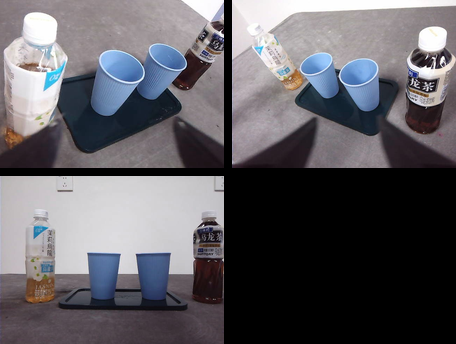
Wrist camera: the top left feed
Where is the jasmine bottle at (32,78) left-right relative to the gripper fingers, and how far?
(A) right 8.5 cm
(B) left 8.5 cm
(B)

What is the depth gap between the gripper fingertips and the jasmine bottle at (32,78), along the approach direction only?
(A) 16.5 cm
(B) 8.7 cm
(B)

